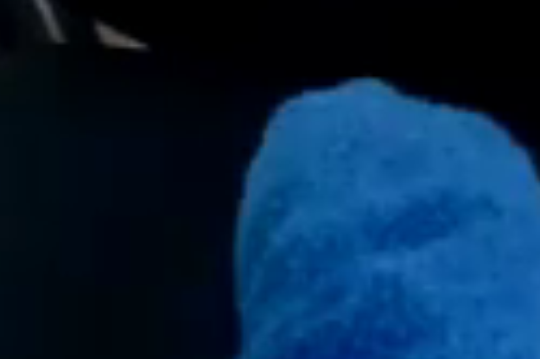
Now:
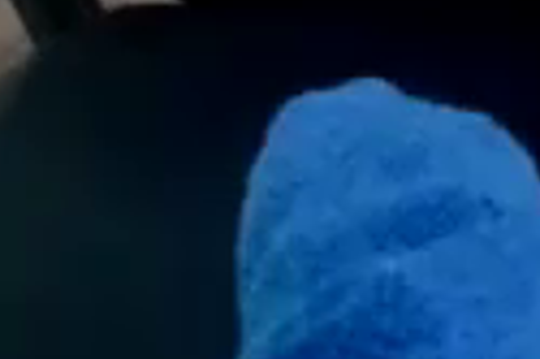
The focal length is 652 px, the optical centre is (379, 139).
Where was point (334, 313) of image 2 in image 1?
on the gripper
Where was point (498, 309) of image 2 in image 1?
on the gripper
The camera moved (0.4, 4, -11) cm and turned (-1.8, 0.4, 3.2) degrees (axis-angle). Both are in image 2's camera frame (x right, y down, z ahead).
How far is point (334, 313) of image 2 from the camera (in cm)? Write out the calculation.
Match in image 1: it moves with the camera, so can't triangulate
Estimated depth ≈ 7.2 cm
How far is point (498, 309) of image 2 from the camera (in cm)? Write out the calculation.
Match in image 1: it moves with the camera, so can't triangulate
Estimated depth ≈ 7.4 cm
